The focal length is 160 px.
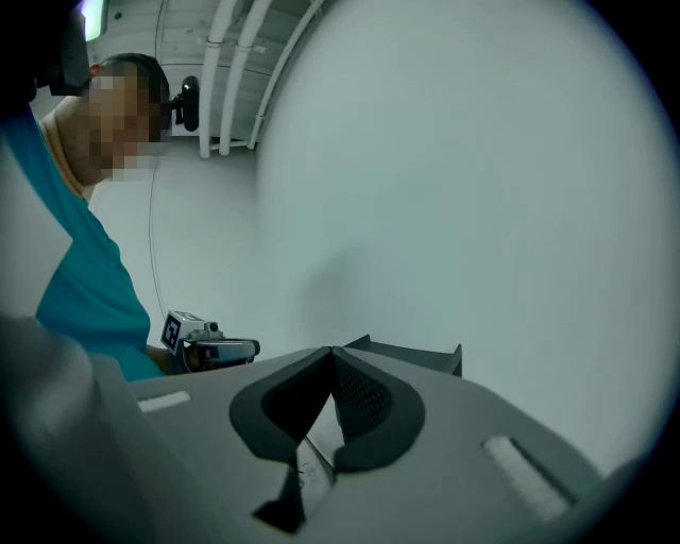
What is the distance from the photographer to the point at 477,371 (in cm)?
15.5

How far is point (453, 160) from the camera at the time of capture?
163mm

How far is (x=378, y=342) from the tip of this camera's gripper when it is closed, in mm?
230

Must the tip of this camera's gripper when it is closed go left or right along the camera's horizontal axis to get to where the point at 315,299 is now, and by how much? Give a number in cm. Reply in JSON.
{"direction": "left", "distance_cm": 7.3}

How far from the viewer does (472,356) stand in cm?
16.3

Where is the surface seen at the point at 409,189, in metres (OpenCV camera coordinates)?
(0.107, -0.124, 0.222)

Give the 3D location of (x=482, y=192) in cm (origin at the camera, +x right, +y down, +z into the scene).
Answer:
(17.0, -9.2, 14.4)

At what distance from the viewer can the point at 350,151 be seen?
1.031ft

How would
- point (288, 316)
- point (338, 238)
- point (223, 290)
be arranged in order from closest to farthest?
1. point (338, 238)
2. point (288, 316)
3. point (223, 290)

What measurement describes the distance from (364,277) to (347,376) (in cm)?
24.7

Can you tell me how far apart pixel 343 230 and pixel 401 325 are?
234 mm

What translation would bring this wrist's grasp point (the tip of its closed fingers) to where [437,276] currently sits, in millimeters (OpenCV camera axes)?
(143, -43, 99)

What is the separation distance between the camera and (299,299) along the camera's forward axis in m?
0.61

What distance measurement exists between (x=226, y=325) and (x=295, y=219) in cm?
89.5

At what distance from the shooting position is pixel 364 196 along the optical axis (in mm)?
298

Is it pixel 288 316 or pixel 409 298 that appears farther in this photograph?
pixel 288 316

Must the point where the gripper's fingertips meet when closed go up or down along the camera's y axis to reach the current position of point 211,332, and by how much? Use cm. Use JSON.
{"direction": "down", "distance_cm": 6.8}

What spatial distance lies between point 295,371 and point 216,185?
162.3cm

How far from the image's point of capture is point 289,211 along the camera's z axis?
24.53 inches

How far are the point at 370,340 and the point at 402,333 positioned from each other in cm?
8.4

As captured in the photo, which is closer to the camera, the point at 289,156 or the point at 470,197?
the point at 470,197

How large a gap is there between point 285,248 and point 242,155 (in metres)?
1.37

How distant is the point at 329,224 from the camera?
0.40 metres

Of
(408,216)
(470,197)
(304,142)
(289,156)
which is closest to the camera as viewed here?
(470,197)

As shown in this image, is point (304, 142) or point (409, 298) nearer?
point (409, 298)

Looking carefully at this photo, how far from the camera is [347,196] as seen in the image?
1.103ft

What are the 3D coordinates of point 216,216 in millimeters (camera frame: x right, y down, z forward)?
(-962, -416, 1034)
